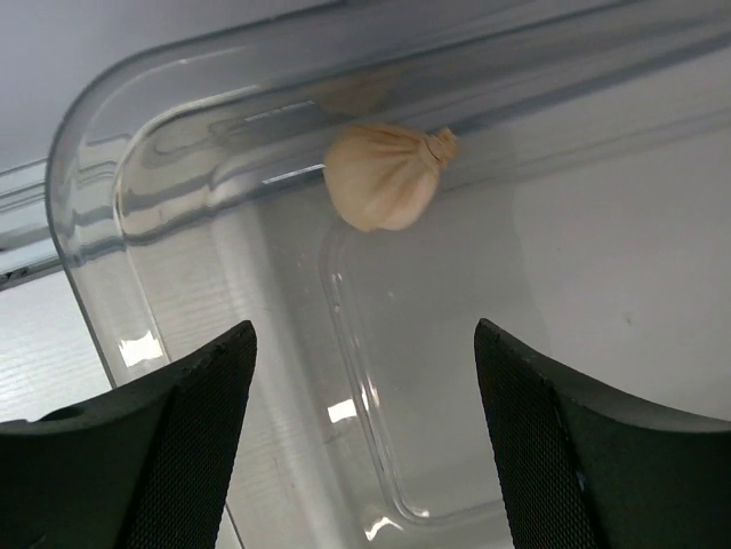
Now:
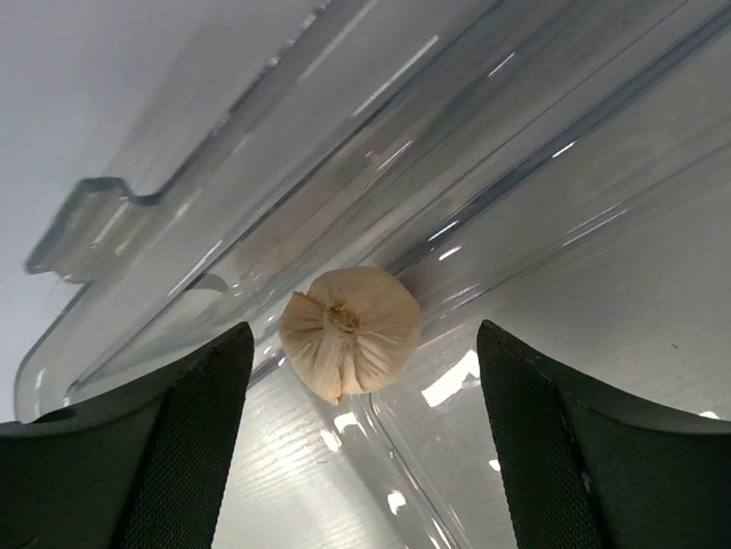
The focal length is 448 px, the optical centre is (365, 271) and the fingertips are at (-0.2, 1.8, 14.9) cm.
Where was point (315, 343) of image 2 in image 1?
[395, 165]
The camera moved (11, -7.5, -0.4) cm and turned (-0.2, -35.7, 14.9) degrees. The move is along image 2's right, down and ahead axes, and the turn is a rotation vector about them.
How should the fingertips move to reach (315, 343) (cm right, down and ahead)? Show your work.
In image 1: (395, 165)
Lens distortion: small
Corrected for the turn = (395, 165) rotated by (0.2, 35.7, -14.9) degrees = (688, 87)
Parallax in x = 688 - 315 = 373 px
Pixels from centre = 688 - 365 = 323 px
Depth = (focal length * move right - pixels from centre * move ahead) / parallax = (448 * 11 - 323 * (-0.4)) / 373 = (4928 - (-129.2)) / 373 = 5057.2 / 373 = 13.6 cm
Right of the camera = (x - centre x) * depth / focal length = (315 - 365) * 13.6 / 448 = -1.5 cm
Down from the camera = (y - centre y) * depth / focal length = (343 - 271) * 13.6 / 448 = 2.2 cm
From the fingertips = (right, down, depth) - fingertips = (-1.5, 2.2, 13.6) - (-0.2, 1.8, 14.9) = (-1.3, 0.4, -1.3) cm
Between the fingers? yes
